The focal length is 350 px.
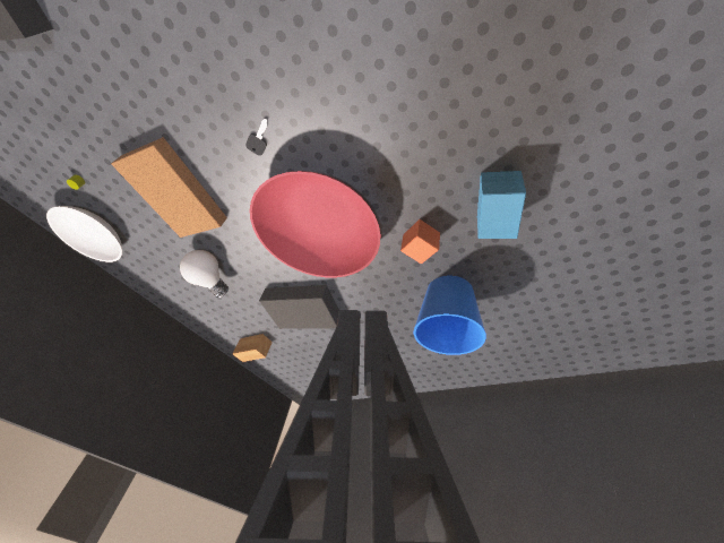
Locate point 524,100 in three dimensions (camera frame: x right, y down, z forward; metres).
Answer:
(0.146, -0.154, 0.318)

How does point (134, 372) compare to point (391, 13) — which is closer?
point (391, 13)

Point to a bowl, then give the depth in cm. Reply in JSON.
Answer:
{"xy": [315, 224], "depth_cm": 46.6}

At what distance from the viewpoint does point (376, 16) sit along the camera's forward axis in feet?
0.96

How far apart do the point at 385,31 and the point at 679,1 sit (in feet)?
0.70

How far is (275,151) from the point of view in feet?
1.32

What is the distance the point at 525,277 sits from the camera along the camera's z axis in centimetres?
46.9

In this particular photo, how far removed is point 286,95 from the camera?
35.5 centimetres

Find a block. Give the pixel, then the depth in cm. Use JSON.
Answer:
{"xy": [500, 204], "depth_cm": 35.0}

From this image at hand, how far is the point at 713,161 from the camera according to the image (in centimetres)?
32.4

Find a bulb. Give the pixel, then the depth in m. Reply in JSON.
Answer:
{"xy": [203, 272], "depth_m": 0.521}

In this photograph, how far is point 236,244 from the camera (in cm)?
53.0

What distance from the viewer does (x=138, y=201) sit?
503 millimetres

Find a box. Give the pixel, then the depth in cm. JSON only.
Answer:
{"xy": [170, 188], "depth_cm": 44.5}

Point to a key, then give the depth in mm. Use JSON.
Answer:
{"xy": [258, 139], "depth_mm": 393}

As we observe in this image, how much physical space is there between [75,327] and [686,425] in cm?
99.4

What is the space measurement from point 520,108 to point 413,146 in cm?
10.4

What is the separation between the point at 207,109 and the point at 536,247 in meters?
0.41

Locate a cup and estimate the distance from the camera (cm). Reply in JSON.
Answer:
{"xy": [449, 328], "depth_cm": 51.2}

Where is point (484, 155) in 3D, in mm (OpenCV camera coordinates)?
(125, -118, 361)

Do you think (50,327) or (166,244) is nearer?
(166,244)

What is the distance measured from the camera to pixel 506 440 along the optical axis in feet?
2.08

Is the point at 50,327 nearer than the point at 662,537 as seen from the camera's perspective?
No
